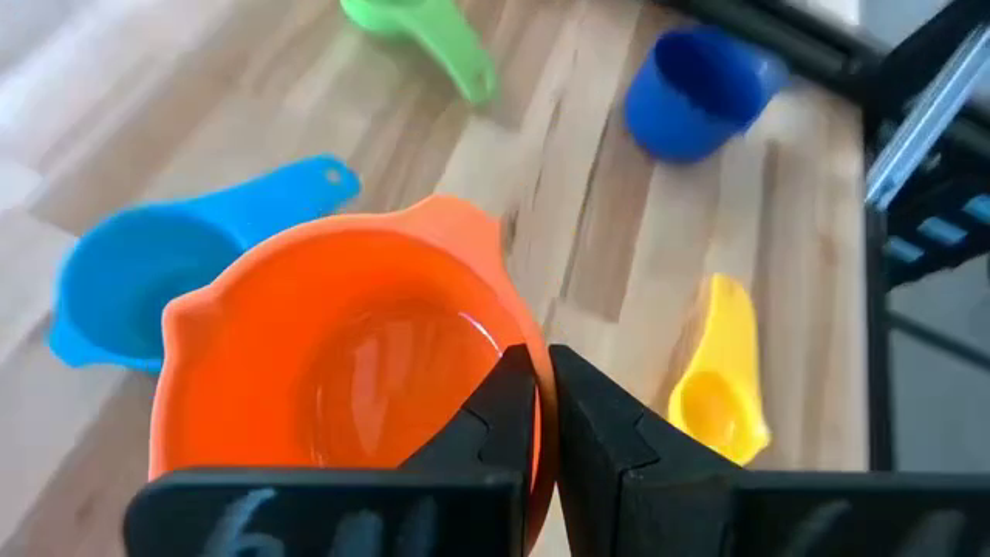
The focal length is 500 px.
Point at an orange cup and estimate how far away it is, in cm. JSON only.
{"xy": [334, 347], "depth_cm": 13.2}
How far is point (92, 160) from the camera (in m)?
0.26
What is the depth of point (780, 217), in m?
0.38
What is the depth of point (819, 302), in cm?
35.9
